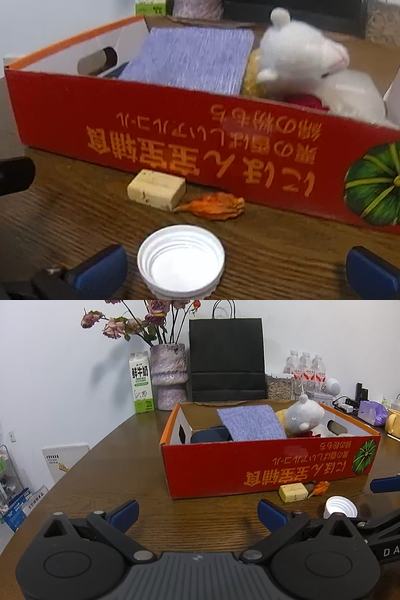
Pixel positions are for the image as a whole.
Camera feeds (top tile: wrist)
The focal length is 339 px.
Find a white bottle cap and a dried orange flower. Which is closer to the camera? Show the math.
White bottle cap: pixel (181, 264), depth ≈ 15.4 cm
Dried orange flower: pixel (215, 205), depth ≈ 19.5 cm
Compare the depths: 15.4 < 19.5
Closer: white bottle cap
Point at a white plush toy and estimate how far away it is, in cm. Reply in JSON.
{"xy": [306, 56], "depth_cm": 21.2}
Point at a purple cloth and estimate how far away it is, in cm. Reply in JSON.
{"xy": [192, 58], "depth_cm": 27.3}
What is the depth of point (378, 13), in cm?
51.5
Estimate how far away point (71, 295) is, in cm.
7.2
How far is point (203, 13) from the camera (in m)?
0.639
